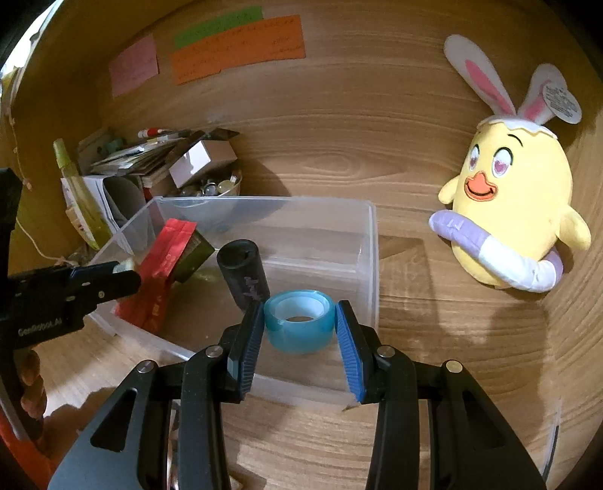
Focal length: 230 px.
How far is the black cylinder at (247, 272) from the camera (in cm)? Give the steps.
Actual size: about 2.4 cm
Endpoints: (226, 281), (263, 267)
Size in the image = sqrt((263 - 226)^2 + (281 - 267)^2) = 40 px
Distance = focal length * actual size / size in the image = 230 * 2.4 / 40 = 13.8 cm
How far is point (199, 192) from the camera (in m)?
0.283
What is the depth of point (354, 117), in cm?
24.9
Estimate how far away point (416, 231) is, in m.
0.273
